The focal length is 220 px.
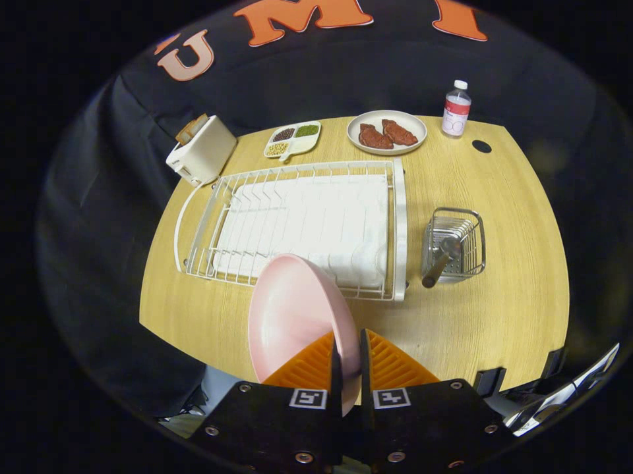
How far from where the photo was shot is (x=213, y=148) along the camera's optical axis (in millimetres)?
522

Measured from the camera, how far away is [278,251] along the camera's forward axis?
1.298ft

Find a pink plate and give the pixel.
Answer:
[293,313]

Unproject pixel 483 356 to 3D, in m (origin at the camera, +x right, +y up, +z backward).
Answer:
(0.252, -0.216, -0.208)

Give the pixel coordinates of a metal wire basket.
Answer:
[479,239]

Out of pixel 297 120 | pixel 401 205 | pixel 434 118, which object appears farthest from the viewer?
pixel 297 120

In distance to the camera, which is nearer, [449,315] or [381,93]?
[449,315]

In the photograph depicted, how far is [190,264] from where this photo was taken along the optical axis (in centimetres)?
37.0

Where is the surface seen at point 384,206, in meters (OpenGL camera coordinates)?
(0.120, 0.064, -0.368)

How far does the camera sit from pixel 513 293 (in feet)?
0.767

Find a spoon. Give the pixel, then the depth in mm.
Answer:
[438,266], 201 mm

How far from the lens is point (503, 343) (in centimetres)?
20.4

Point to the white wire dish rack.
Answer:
[399,224]

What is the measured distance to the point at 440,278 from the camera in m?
0.265

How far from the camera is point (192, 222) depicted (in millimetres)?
521

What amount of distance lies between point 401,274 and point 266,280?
15.2 centimetres

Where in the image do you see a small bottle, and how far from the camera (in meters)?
[455, 109], 0.320 meters

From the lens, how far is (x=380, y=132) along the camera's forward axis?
1.549 feet

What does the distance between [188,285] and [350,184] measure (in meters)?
0.444

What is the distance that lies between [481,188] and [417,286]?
0.891 ft

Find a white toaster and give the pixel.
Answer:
[202,151]

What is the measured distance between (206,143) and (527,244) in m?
0.802

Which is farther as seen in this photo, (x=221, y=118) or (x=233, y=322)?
(x=221, y=118)
